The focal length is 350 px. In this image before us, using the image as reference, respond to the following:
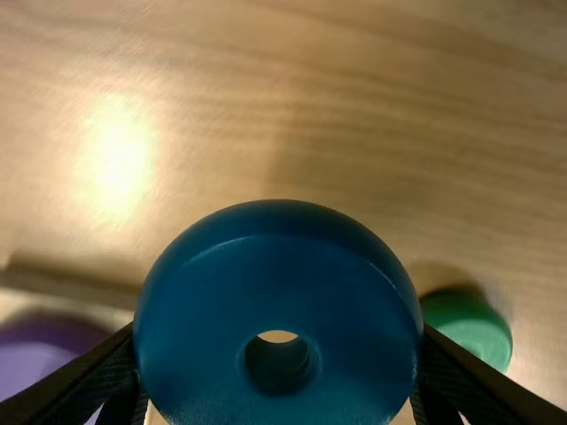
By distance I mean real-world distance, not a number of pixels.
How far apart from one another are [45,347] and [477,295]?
0.651 feet

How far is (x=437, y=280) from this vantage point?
17.0cm

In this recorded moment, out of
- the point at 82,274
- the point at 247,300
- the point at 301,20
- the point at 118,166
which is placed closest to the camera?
the point at 247,300

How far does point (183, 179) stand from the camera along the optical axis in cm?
14.8

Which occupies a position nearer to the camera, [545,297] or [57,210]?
[57,210]

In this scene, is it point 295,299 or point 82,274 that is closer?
point 295,299

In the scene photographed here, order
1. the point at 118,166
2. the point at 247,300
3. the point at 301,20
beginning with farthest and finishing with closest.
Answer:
1. the point at 118,166
2. the point at 301,20
3. the point at 247,300

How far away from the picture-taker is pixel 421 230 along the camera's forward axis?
0.16 meters

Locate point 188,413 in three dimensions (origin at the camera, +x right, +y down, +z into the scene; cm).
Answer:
(-2.0, 4.5, 7.7)

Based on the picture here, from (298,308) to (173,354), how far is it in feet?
0.09

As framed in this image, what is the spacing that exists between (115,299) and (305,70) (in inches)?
5.25

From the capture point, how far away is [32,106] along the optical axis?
0.14 metres

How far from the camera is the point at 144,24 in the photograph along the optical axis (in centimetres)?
12.4

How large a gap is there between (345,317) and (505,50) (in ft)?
0.41

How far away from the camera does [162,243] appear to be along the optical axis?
0.16m

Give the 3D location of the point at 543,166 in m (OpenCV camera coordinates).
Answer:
(0.115, -0.020, 0.147)

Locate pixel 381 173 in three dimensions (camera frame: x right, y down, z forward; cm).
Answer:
(4.4, -1.8, 14.8)

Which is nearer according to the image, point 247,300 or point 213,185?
point 247,300

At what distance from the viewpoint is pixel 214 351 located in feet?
0.24

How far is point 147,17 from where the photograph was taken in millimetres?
123

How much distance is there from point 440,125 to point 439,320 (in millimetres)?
89

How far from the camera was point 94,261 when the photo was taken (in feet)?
0.54

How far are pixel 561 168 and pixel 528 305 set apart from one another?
7.4 cm
